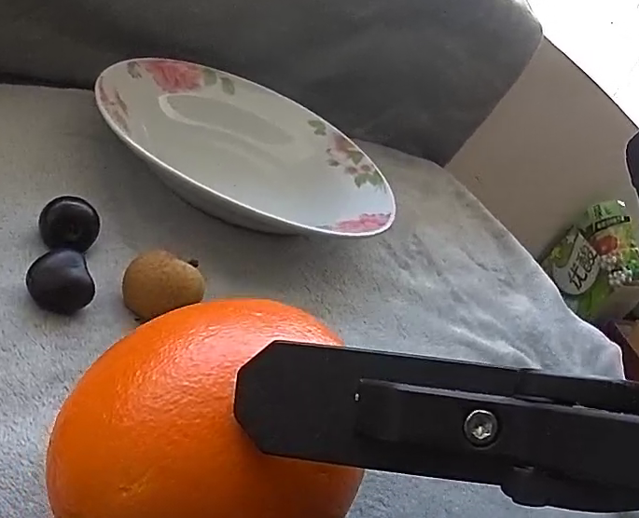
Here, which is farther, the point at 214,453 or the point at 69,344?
the point at 69,344

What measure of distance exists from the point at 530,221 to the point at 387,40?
0.428 m

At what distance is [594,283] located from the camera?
0.775 metres

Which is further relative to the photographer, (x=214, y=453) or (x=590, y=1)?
(x=590, y=1)

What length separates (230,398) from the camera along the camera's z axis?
9.6 centimetres

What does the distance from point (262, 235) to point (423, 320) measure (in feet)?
0.322

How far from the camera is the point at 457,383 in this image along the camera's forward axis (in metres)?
0.087

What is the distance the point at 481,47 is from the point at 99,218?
1.275 ft

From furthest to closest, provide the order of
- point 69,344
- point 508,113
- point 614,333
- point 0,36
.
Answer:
1. point 614,333
2. point 508,113
3. point 0,36
4. point 69,344

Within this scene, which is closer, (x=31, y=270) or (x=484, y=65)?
(x=31, y=270)

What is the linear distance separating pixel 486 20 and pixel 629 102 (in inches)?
69.02

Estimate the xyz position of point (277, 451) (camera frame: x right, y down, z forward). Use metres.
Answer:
(-0.006, 0.030, 0.086)

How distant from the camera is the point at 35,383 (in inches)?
6.24

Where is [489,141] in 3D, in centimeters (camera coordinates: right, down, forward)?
(18.6, -13.3, 59.8)

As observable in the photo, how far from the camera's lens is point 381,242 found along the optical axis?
0.359 metres

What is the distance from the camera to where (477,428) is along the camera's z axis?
7.7 cm

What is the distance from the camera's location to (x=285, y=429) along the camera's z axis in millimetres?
87

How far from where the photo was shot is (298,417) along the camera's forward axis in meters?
0.087

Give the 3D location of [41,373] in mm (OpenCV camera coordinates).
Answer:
(-87, 34, 163)

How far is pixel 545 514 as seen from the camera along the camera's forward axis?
23.8 centimetres

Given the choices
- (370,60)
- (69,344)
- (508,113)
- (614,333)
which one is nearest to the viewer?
(69,344)

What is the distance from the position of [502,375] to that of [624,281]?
2.557ft

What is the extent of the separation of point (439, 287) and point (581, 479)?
0.289 metres
